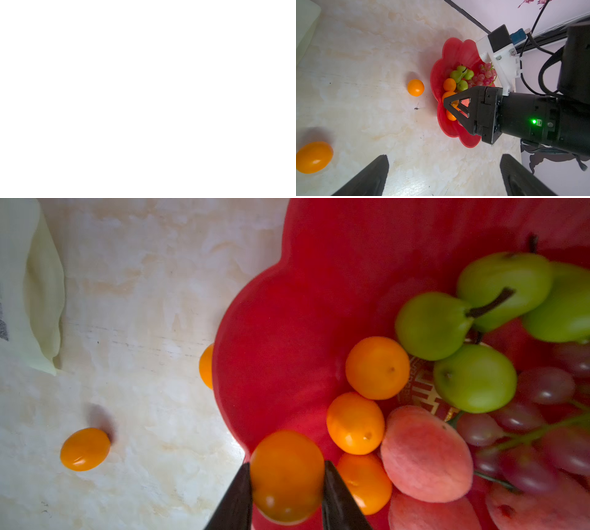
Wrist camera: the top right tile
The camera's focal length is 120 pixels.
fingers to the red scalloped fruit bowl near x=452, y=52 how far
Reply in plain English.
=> I'd put it at 24.9 centimetres.
